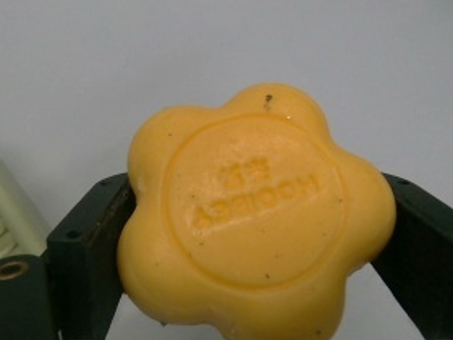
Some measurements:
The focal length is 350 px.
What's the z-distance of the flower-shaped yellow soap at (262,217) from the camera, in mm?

The depth is 67 mm.

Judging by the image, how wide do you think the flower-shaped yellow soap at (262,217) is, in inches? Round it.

Maybe 2 in.

